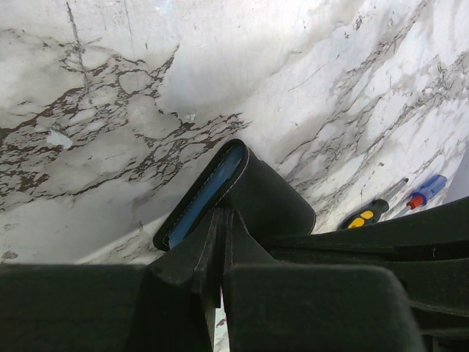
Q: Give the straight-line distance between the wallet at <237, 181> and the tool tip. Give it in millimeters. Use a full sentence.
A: The Euclidean distance from the gripper fingertips to the wallet at <237, 181> is 19 millimeters.
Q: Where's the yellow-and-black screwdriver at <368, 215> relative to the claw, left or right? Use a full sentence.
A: To bring the tool in line with the yellow-and-black screwdriver at <368, 215>, nudge it right.
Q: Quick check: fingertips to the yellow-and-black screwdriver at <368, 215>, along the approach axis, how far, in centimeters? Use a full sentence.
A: Looking down the gripper's axis, the fingertips are behind the yellow-and-black screwdriver at <368, 215> by 9.0 centimeters.
